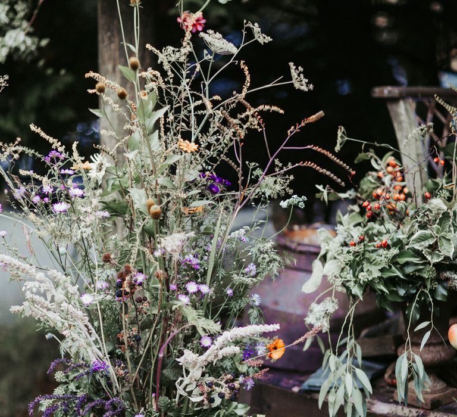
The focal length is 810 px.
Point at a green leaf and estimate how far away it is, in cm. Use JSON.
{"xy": [314, 277], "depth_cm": 160.3}
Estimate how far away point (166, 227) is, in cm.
120.1
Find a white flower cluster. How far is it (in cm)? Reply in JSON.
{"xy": [215, 354], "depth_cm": 113.1}
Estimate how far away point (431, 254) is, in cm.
142.5
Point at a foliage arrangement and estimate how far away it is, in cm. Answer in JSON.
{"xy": [388, 261], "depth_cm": 147.6}
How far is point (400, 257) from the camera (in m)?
1.467
